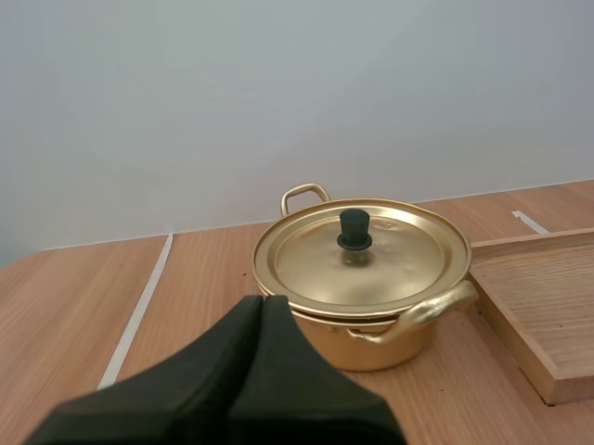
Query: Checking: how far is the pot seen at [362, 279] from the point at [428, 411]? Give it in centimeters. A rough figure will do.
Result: About 10 cm, straight-line.
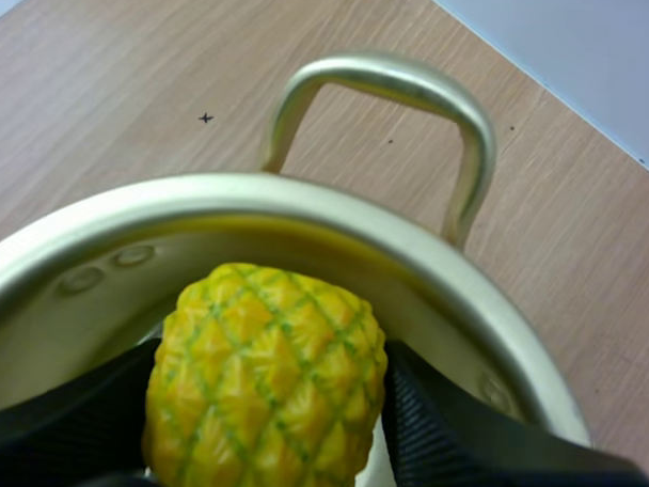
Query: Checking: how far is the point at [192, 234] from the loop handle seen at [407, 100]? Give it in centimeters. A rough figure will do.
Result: About 6 cm, straight-line.
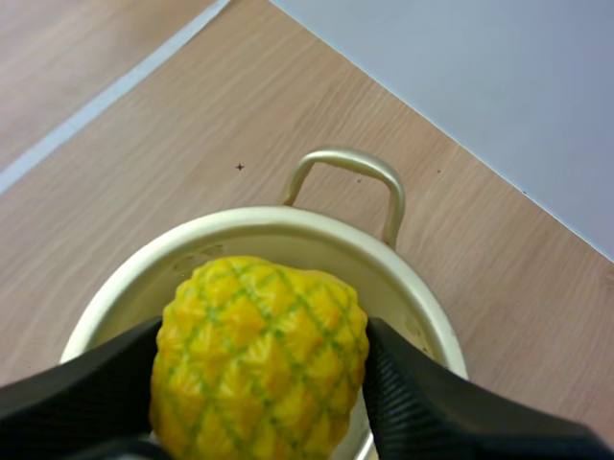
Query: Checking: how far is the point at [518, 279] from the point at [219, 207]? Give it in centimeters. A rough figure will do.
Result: About 20 cm, straight-line.
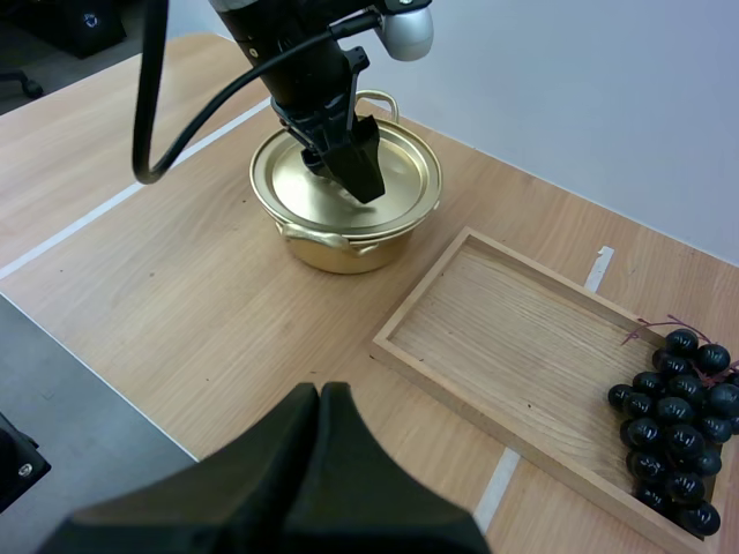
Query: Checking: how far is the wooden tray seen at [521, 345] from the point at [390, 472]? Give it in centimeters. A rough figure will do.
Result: About 33 cm, straight-line.
